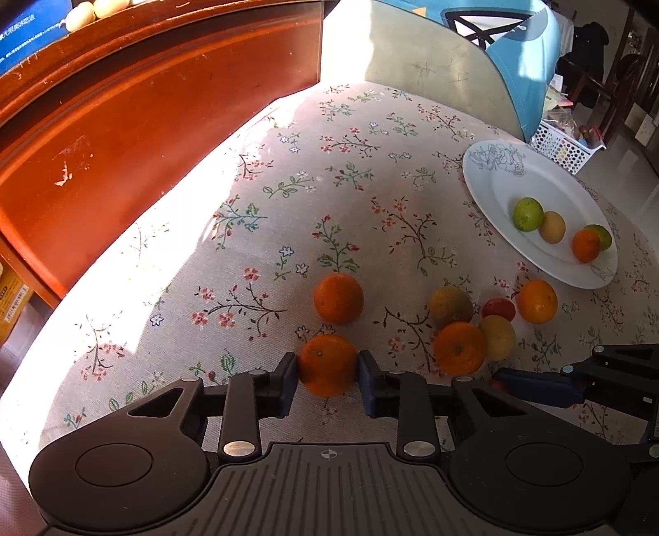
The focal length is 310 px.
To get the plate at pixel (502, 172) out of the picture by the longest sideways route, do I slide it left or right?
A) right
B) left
B
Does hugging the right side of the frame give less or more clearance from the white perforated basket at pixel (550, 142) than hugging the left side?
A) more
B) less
B
